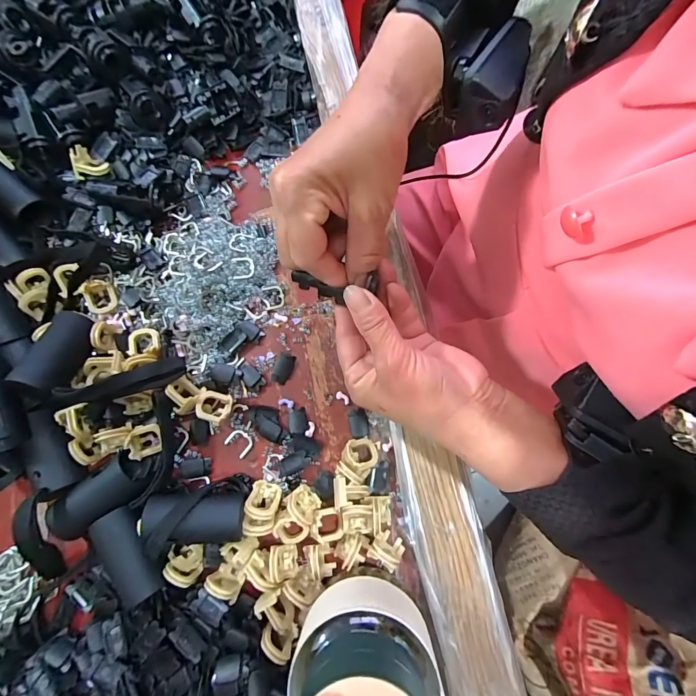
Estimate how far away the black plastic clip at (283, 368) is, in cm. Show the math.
Edges: (288, 353), (278, 384)
Real span: about 2.6 cm
Apparent span = sqrt((288 - 278)^2 + (384 - 353)^2) = 33 px
Focal length: about 370 px
Distance = focal length * real span / apparent span = 370 * 2.6 / 33 = 29.2 cm
